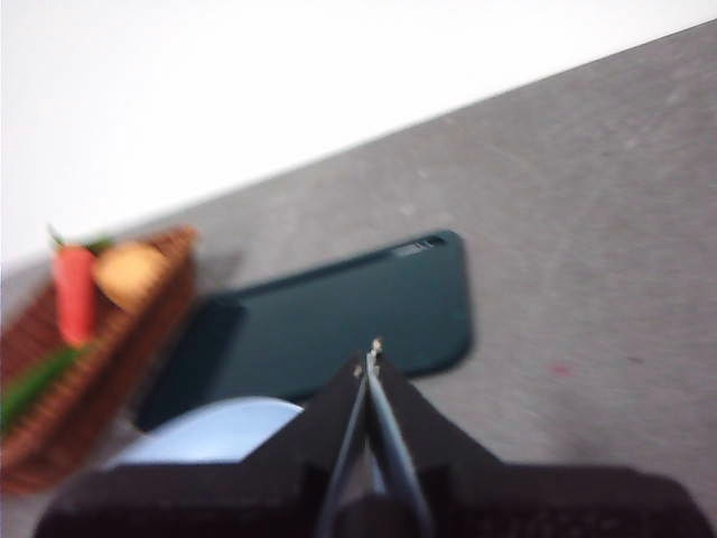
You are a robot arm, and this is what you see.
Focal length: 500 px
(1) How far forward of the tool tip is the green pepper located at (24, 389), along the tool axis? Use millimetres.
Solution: 260 mm.
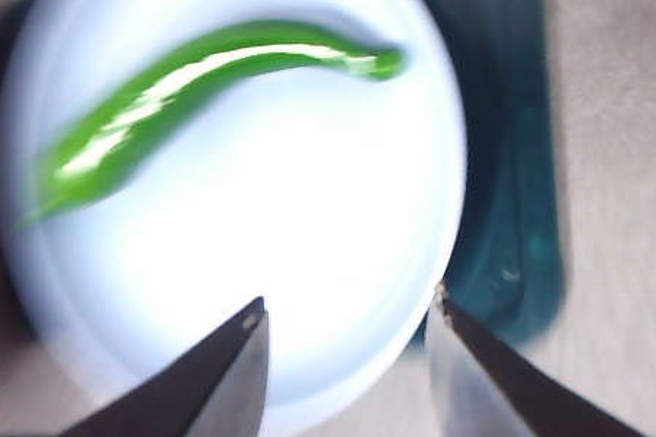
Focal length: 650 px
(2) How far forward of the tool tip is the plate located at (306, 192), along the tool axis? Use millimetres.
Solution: 130 mm.
